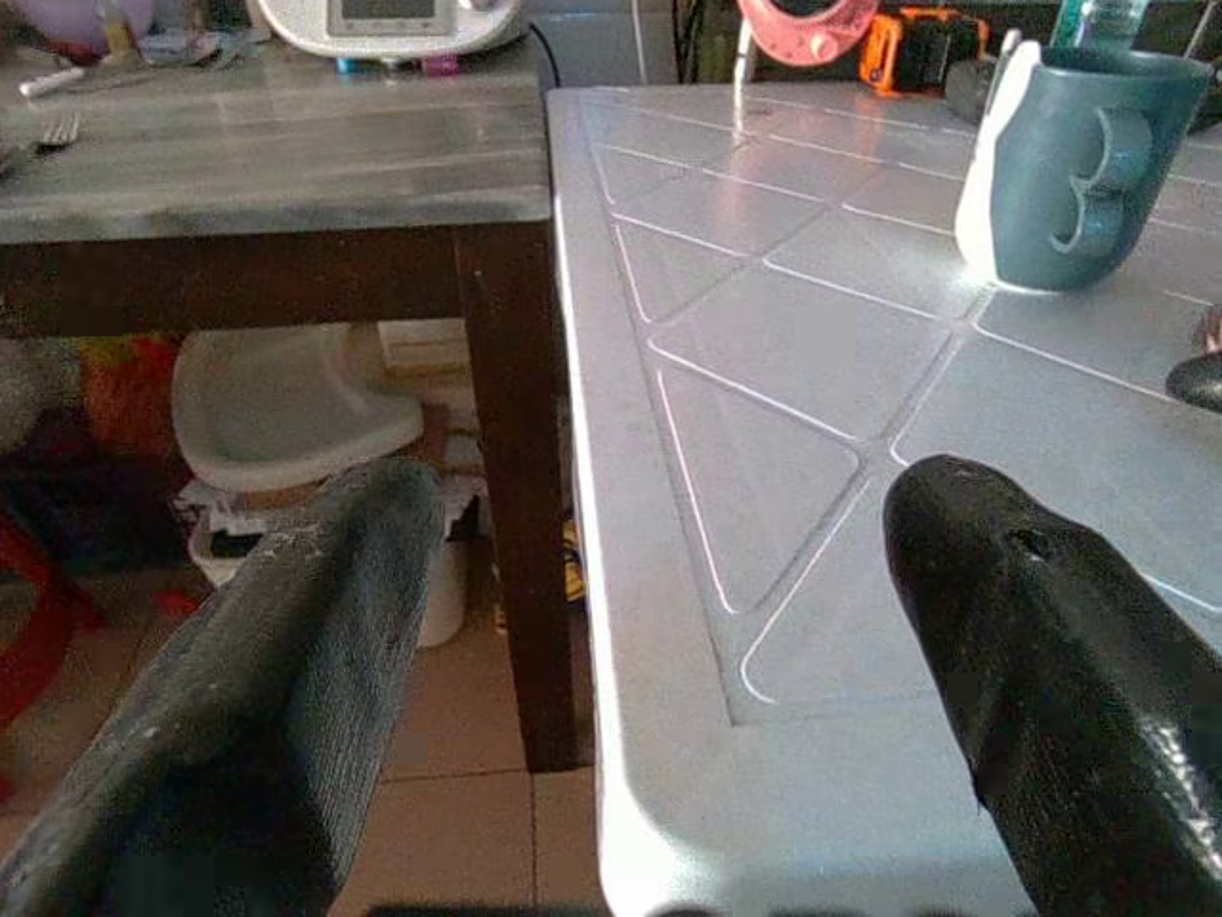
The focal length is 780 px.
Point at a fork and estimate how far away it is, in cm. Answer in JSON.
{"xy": [62, 132], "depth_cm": 57.9}
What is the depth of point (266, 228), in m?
0.464
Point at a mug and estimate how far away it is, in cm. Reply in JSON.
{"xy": [1083, 125], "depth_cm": 29.6}
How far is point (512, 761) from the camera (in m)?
0.924
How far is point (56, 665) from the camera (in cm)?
95.7
